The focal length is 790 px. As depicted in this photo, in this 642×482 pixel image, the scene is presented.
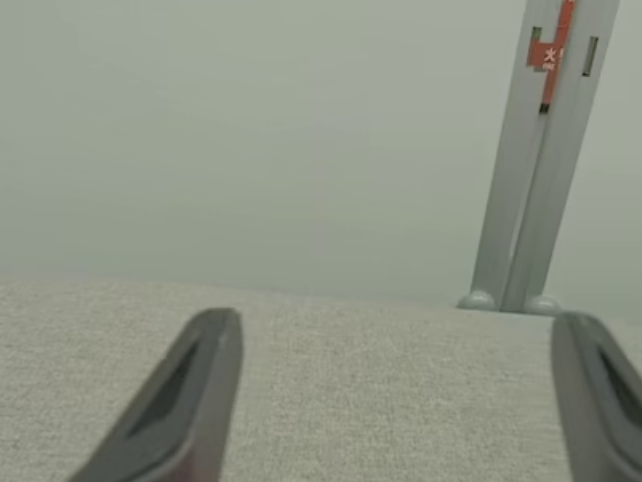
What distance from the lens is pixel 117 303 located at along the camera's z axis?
1.436 feet

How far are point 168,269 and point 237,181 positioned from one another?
11.5cm

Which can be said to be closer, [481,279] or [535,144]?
[535,144]

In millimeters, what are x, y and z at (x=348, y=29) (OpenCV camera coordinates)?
(24, -181, 685)

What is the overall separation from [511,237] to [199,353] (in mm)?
692

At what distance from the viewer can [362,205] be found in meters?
0.746

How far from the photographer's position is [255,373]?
37.1 centimetres

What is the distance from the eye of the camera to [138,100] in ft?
2.336

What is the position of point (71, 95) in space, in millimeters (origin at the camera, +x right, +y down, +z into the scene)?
(-219, -128, 711)

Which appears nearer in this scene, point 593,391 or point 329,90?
point 593,391

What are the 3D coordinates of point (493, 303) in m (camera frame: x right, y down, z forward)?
(0.175, 0.063, 0.781)

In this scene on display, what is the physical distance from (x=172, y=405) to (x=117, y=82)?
0.657m

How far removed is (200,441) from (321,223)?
2.197ft

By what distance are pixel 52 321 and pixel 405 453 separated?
204 millimetres

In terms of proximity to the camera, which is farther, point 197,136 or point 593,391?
point 197,136

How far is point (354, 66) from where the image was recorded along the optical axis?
69.6cm

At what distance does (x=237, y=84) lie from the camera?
704mm

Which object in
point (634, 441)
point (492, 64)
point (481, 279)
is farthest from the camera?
point (481, 279)

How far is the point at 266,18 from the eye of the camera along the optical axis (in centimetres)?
68.2

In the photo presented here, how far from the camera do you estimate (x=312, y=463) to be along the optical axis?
311 mm

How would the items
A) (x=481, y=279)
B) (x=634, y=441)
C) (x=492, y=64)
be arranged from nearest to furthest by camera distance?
(x=634, y=441), (x=492, y=64), (x=481, y=279)

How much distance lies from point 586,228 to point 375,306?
0.371 m

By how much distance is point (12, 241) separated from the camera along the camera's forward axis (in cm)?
76.5
